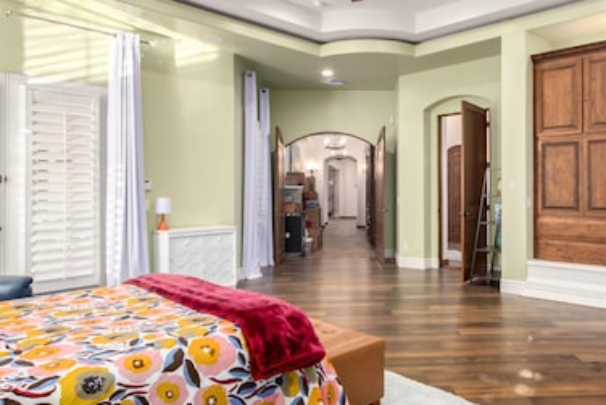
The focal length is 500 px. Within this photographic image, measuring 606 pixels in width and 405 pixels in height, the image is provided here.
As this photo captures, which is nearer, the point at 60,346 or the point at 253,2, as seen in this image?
the point at 60,346

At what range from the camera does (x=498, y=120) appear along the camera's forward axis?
21.1 ft

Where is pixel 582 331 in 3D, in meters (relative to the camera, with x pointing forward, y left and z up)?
(4.01, -2.36, -1.09)

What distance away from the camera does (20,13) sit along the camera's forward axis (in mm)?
4625

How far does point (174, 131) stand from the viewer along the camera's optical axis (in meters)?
5.80

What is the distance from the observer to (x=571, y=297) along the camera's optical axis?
197 inches

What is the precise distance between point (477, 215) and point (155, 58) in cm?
433

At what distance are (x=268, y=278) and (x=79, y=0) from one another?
3.96 meters

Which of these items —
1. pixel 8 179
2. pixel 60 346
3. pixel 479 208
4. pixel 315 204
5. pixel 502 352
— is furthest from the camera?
pixel 315 204

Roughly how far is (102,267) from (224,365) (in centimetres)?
364

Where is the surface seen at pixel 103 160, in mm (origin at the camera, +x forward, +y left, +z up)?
(5272, 1942, 444)

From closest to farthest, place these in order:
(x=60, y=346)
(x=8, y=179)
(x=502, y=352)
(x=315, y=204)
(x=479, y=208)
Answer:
(x=60, y=346)
(x=502, y=352)
(x=8, y=179)
(x=479, y=208)
(x=315, y=204)

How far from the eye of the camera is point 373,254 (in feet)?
30.0

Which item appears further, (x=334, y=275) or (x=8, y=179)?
(x=334, y=275)

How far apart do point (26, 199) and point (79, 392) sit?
355 cm

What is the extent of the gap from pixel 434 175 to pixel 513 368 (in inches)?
177

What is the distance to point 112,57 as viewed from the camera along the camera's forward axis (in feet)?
16.8

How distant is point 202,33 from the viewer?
557 cm

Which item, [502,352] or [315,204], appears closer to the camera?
[502,352]

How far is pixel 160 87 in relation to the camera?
565 cm

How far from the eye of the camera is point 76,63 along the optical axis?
198 inches

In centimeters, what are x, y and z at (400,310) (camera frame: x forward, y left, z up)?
(493, -98, -105)

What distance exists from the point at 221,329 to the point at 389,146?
694 cm
